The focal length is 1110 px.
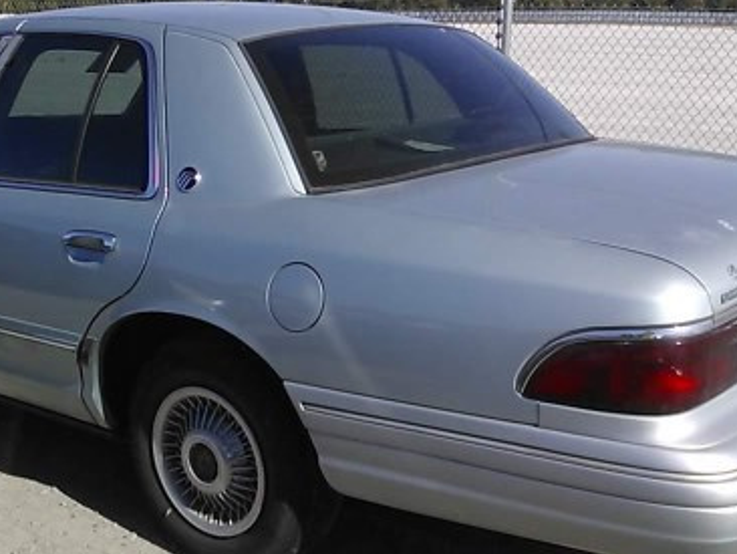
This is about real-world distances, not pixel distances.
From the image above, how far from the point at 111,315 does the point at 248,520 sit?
764mm

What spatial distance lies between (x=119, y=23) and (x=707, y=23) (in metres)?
5.11

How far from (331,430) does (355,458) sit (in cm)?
10

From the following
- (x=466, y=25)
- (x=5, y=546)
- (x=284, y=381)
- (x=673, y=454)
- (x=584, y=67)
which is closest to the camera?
(x=673, y=454)

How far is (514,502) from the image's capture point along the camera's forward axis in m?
2.71

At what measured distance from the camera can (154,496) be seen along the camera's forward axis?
3583mm

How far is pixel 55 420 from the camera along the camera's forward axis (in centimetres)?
387

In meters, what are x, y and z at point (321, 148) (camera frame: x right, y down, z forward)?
(-0.14, -0.38, 3.27)

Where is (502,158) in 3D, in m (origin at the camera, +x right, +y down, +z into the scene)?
(0.42, -0.37, 3.56)

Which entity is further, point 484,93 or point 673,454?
point 484,93

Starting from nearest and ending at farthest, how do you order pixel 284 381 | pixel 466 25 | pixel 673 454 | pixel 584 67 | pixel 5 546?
pixel 673 454
pixel 284 381
pixel 5 546
pixel 466 25
pixel 584 67

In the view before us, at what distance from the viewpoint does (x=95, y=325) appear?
11.3 ft

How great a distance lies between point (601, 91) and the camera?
1520cm

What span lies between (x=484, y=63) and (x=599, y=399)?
186cm

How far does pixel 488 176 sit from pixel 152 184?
1.02m

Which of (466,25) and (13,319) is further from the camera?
(466,25)

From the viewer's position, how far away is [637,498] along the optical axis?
2527 mm

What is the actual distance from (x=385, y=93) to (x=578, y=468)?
5.06 feet

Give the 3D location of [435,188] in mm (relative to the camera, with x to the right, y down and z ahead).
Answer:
(188, -248, 3145)

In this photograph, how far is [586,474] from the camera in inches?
101

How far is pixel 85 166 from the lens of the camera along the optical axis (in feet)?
11.9

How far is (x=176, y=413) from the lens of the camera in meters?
3.45
